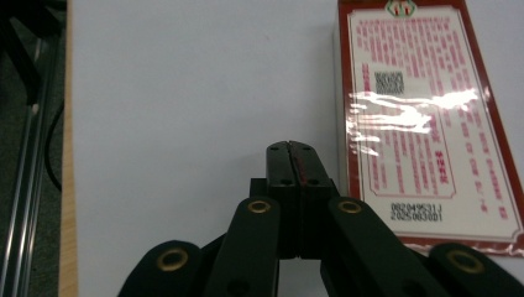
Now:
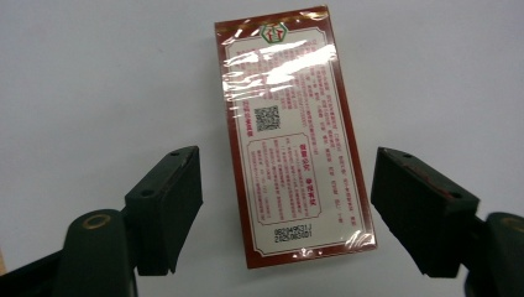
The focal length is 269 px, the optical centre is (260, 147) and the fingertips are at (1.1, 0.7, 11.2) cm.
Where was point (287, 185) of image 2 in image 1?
[410, 154]
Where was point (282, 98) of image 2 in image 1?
[407, 66]
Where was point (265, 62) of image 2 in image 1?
[389, 34]
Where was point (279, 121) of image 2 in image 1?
[403, 88]
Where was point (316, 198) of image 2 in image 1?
[449, 175]
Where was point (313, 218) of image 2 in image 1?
[444, 198]
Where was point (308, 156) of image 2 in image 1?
[438, 127]
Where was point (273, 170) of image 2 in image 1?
[393, 135]
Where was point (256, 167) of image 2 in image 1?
[372, 129]
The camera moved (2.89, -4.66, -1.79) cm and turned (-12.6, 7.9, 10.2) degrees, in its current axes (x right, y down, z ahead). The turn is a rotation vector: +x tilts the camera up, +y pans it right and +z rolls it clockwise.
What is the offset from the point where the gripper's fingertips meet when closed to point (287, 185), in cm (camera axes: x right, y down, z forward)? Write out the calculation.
Same point in image 1: (410, 154)
Lens distortion: small
Corrected for the turn = (410, 154) rotated by (12.6, -7.9, -10.2) degrees = (362, 73)
Parallax in y = 73 - 185 = -112 px
Pixels from centre = 73 - 147 = -74 px
Depth = (focal length * move down - pixels from centre * move ahead) / parallax = (269 * (-4.66) - (-74) * (-1.79)) / (-112) = (-1253.54 - 132.46) / (-112) = -1386 / (-112) = 12.4 cm
Right of the camera = (x - centre x) * depth / focal length = (287 - 260) * 12.4 / 269 = 1.2 cm
Down from the camera = (y - centre y) * depth / focal length = (185 - 147) * 12.4 / 269 = 1.8 cm
From the fingertips = (right, down, depth) - fingertips = (1.2, 1.8, 12.4) - (1.1, 0.7, 11.2) = (0.1, 1.1, 1.2) cm
Between the fingers? maybe
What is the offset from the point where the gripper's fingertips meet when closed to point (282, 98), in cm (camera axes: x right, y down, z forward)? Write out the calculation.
Same point in image 1: (407, 66)
Lens distortion: small
Corrected for the turn = (407, 66) rotated by (12.6, -7.9, -10.2) degrees = (352, -20)
Parallax in y = -20 - 98 = -118 px
Pixels from centre = -20 - 147 = -167 px
Depth = (focal length * move down - pixels from centre * move ahead) / parallax = (269 * (-4.66) - (-167) * (-1.79)) / (-118) = (-1253.54 - 298.93) / (-118) = -1552.47 / (-118) = 13.2 cm
Right of the camera = (x - centre x) * depth / focal length = (282 - 260) * 13.2 / 269 = 1.1 cm
Down from the camera = (y - centre y) * depth / focal length = (98 - 147) * 13.2 / 269 = -2.4 cm
From the fingertips = (right, down, depth) - fingertips = (1.1, -2.4, 13.2) - (1.1, 0.7, 11.2) = (0.0, -3.1, 2.0) cm
Between the fingers? no
